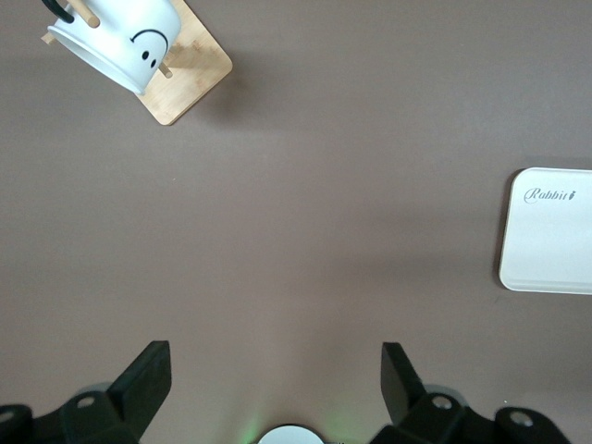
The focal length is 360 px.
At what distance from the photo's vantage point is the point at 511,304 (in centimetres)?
65.4

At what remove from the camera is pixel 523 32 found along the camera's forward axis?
0.58 meters

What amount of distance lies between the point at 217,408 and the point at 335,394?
0.765 ft

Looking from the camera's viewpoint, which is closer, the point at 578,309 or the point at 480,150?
the point at 480,150

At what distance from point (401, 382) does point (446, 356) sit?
2.093 feet

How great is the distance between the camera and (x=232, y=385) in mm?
694

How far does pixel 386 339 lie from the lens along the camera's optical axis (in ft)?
2.20

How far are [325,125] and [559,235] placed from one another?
1.490 feet

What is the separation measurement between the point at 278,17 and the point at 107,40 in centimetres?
34.8

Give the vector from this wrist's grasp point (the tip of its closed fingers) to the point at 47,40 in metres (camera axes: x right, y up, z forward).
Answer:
(-0.257, 0.260, 0.215)

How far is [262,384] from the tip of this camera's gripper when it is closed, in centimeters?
58.5

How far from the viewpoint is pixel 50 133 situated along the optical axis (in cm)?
62.4

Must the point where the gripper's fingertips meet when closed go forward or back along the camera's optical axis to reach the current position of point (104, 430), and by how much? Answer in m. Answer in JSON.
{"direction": "back", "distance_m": 0.077}

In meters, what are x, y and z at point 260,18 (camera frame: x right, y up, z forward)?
(-0.063, 0.340, 0.585)

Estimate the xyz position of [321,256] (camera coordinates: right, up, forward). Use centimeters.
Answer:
(4.0, -5.5, 64.8)

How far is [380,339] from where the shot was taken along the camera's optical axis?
0.67 meters

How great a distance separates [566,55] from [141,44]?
2.118 ft

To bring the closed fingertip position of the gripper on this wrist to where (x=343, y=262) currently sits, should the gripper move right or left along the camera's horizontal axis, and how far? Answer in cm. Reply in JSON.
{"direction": "right", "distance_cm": 9.1}

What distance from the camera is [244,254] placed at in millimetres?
650

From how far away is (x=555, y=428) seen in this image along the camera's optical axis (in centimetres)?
9.4

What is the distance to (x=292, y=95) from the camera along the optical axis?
1.980 feet

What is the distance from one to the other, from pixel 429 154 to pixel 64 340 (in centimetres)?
76.4

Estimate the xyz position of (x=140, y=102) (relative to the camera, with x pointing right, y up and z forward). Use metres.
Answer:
(-0.272, 0.212, 0.611)

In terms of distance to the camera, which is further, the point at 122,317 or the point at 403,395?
the point at 122,317

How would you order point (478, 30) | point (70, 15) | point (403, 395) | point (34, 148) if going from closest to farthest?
point (403, 395)
point (70, 15)
point (478, 30)
point (34, 148)

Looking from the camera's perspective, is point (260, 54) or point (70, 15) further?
point (260, 54)

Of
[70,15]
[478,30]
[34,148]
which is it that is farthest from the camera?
[34,148]
